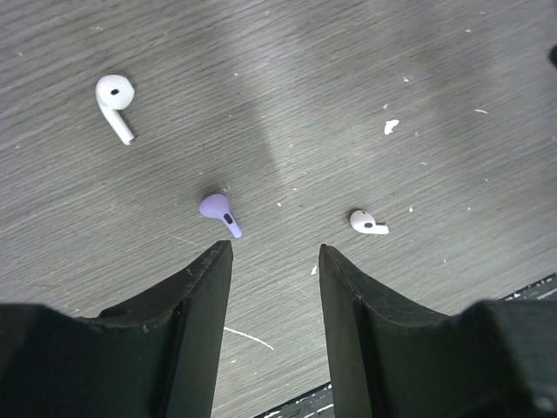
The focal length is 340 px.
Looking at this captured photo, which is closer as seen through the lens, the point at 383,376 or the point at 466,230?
the point at 383,376

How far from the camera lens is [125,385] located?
0.175 feet

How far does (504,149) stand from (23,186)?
29.5 centimetres

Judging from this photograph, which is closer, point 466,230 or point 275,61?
point 275,61

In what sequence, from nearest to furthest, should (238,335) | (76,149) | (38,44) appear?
(38,44), (76,149), (238,335)

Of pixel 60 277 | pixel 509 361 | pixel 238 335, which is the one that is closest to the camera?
pixel 509 361

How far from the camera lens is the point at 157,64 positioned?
0.539 ft

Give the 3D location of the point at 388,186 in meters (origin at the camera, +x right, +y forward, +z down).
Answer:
(0.072, 0.224, -0.016)

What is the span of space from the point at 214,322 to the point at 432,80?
0.184 m

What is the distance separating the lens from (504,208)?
25.7cm

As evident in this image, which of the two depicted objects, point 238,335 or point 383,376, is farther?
point 238,335

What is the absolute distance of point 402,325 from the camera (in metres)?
0.053

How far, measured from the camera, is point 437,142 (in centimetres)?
22.0

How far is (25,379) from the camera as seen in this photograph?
3.3 centimetres

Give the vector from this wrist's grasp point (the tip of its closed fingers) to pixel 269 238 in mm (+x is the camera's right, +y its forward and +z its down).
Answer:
(-4, 69, 1)

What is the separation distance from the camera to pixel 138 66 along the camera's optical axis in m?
0.163

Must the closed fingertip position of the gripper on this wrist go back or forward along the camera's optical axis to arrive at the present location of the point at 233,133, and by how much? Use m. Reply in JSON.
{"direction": "forward", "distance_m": 0.037}

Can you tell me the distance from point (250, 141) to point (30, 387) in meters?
0.167

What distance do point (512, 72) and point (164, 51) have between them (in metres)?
0.208

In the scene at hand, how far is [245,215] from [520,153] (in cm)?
19.8

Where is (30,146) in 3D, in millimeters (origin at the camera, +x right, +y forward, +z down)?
(-122, 165, -31)

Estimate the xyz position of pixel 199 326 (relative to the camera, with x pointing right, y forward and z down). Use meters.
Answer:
(-0.020, 0.088, 0.030)

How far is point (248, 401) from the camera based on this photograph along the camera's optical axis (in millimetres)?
274

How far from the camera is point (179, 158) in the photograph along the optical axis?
185 millimetres

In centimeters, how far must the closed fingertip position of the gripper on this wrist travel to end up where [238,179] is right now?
6.3

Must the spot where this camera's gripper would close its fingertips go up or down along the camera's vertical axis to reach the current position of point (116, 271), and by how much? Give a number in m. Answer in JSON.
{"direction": "down", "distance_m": 0.019}

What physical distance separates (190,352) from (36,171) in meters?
0.146
